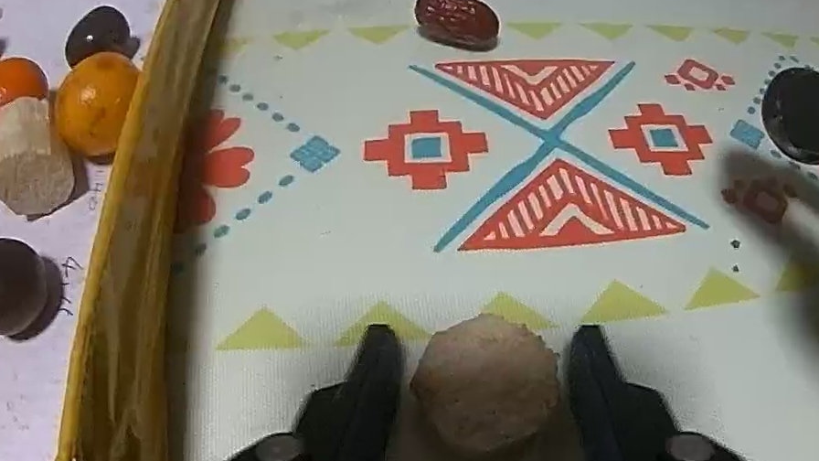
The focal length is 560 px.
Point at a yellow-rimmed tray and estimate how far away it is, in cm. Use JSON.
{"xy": [189, 51], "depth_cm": 16.1}
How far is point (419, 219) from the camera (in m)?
0.156
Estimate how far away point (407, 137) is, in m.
0.175
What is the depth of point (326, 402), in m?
0.090
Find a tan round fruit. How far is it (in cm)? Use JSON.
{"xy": [486, 387], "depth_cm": 10.5}
